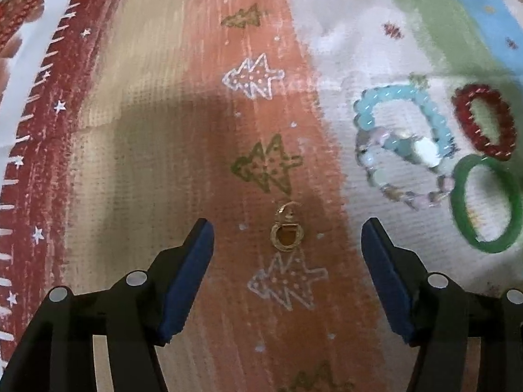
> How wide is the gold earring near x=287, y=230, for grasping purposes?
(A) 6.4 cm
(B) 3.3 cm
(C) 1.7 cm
C
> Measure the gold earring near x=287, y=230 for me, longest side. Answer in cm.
2.8 cm
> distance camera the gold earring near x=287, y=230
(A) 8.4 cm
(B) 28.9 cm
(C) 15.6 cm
C
